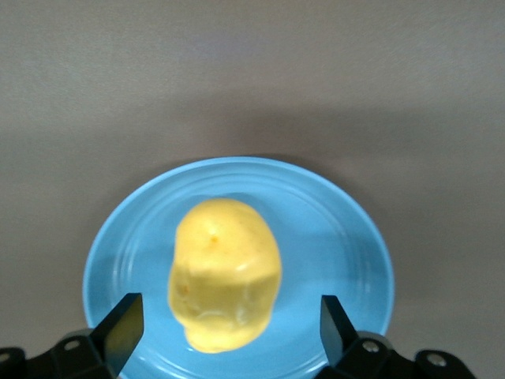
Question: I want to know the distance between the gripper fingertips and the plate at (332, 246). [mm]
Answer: ~79mm

